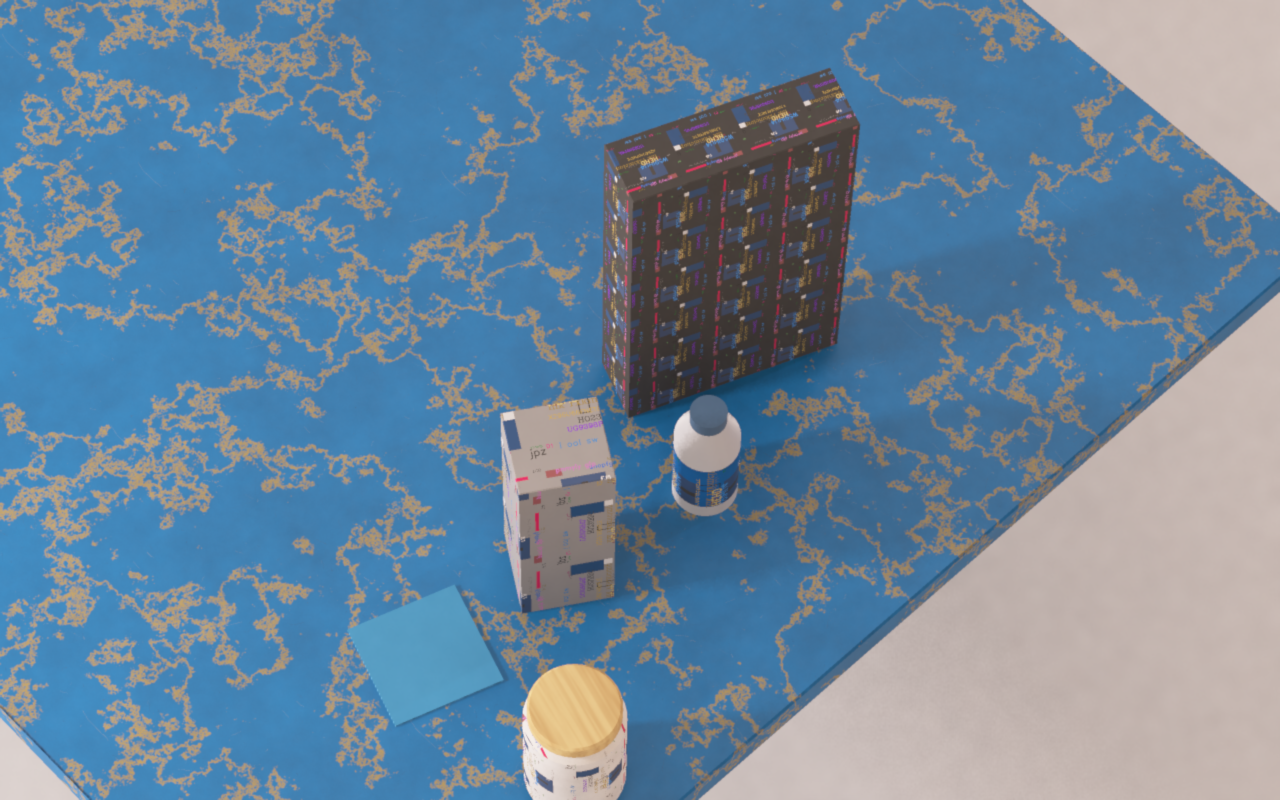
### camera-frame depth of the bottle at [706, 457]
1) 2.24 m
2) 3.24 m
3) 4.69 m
2

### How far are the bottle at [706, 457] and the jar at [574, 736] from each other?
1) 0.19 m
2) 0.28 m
2

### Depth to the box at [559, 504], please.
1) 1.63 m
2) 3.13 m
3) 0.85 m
2

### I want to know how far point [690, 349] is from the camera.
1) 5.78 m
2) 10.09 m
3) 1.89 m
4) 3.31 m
4

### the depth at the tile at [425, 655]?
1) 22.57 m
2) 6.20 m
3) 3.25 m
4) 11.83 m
3

